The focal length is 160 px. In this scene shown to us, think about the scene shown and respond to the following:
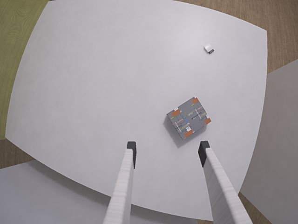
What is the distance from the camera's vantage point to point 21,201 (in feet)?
1.358

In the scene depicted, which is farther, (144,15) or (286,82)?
(286,82)

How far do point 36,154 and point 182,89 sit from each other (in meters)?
0.610

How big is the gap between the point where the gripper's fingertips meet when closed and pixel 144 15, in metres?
0.513

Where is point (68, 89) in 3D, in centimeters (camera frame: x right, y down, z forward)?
(-28.6, -8.0, 49.5)

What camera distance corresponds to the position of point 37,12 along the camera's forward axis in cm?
51.9

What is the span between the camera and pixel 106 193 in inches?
18.13

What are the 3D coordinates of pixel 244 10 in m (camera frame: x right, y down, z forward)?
(0.990, -1.048, 1.148)

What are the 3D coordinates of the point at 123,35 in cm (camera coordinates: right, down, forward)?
(-8.5, -26.0, 48.2)

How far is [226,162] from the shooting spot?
0.424 meters

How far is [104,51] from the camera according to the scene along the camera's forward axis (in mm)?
486

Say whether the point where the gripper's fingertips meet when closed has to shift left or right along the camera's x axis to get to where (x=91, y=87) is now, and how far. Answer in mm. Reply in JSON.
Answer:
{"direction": "left", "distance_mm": 204}

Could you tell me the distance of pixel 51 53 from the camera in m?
0.515

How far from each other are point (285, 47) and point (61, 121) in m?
1.971

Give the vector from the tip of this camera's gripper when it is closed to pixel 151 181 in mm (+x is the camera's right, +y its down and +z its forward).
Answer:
(-10, 185, 320)

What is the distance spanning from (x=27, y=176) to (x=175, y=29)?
96.9 centimetres

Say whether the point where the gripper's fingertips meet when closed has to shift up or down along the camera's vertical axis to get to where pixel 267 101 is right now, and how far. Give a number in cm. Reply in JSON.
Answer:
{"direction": "up", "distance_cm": 9.2}

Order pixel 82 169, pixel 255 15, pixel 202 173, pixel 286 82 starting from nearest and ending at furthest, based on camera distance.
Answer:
1. pixel 202 173
2. pixel 82 169
3. pixel 286 82
4. pixel 255 15

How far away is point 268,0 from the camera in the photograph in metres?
1.113

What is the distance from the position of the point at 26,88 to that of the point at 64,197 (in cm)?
53.2

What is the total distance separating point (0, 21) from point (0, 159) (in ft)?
6.906

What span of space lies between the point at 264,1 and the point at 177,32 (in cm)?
174.9

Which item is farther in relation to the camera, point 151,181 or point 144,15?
point 144,15

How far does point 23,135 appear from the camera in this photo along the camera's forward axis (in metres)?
0.514

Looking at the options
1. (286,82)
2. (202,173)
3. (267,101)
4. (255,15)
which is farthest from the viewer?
(255,15)

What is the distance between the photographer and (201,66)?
1.470 feet

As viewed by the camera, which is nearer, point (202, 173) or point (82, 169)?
point (202, 173)
